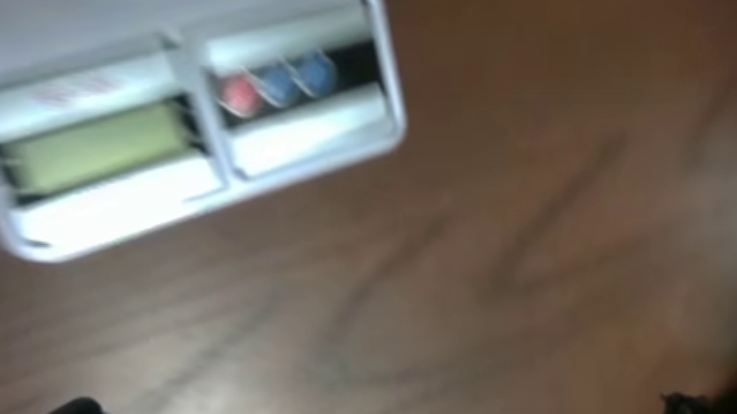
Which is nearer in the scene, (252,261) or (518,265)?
(252,261)

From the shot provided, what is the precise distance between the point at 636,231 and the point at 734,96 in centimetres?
10.2

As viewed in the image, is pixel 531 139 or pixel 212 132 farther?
pixel 531 139

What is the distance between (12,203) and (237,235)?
80 millimetres

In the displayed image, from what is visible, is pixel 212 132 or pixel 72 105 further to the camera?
pixel 212 132

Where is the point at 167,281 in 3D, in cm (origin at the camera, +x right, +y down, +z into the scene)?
(-7.9, 3.0, 24.3)

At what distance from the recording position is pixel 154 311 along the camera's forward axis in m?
0.243

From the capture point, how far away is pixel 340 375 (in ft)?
0.909

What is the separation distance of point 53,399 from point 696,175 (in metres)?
0.341

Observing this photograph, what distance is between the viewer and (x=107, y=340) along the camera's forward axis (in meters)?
0.238

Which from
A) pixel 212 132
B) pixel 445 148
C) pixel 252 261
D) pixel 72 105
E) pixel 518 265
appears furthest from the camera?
pixel 518 265

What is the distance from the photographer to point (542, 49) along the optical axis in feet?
0.962

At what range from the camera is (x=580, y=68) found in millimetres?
303

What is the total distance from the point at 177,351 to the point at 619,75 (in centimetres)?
25.2

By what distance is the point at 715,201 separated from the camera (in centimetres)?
35.3

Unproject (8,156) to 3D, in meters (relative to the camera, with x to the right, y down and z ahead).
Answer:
(-0.116, -0.016, 0.201)

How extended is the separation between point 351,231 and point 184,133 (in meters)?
0.084

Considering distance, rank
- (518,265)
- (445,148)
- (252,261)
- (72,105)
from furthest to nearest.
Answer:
(518,265) > (445,148) > (252,261) > (72,105)

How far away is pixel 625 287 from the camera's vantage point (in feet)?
1.100

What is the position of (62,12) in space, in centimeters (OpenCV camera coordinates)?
(-9.6, -6.2, 19.7)

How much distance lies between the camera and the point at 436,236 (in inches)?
11.24

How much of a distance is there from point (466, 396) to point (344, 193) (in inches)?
4.91

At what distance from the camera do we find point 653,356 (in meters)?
0.352
